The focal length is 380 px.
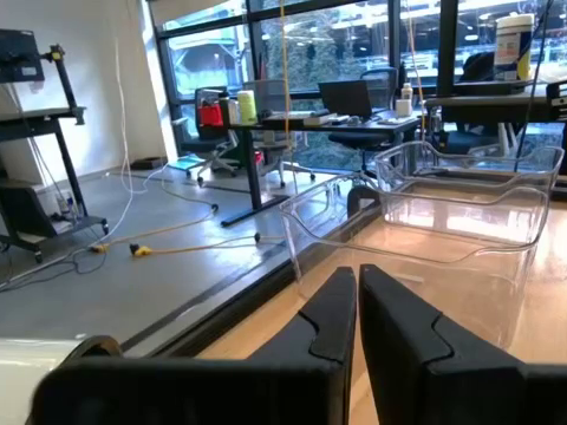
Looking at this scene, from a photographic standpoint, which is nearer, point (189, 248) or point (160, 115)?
point (189, 248)

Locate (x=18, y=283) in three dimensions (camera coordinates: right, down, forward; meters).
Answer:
(-1.519, 0.412, 2.295)

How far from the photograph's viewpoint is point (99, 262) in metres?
2.457

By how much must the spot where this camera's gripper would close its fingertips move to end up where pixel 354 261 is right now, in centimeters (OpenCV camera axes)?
(5.5, 3.0, 27.6)

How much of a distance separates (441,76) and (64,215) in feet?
8.729

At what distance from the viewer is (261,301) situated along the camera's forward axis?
434 millimetres

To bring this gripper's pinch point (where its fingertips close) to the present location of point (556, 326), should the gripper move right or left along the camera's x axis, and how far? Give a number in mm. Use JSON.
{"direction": "right", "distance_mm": 241}

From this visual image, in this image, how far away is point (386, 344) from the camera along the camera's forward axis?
7.5 centimetres

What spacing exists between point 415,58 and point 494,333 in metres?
2.909

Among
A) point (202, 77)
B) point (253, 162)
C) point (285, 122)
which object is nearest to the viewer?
point (285, 122)

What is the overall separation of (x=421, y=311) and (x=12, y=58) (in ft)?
9.502

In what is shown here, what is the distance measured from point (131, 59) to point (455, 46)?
406.7cm

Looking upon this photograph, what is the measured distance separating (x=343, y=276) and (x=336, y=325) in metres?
0.027

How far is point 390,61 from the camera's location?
3040 millimetres

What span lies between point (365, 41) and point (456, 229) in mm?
2954

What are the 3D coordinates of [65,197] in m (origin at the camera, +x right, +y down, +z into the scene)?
(-1.658, -0.112, 3.041)

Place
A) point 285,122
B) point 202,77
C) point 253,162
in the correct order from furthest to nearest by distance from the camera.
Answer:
point 202,77
point 253,162
point 285,122

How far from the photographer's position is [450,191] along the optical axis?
28.31 inches

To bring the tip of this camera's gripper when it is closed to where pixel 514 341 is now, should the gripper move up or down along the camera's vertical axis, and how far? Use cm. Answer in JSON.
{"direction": "down", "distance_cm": 9.7}

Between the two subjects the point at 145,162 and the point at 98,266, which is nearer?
the point at 98,266

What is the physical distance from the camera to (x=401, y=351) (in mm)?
66

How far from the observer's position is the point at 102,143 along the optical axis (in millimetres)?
4227

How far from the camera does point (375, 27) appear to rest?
3042mm

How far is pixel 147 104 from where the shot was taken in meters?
4.468

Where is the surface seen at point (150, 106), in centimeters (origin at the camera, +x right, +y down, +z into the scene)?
(-150.8, -120.9, 450.1)

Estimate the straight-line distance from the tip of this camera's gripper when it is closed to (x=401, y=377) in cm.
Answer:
4.3

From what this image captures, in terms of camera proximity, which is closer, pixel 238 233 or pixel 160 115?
pixel 238 233
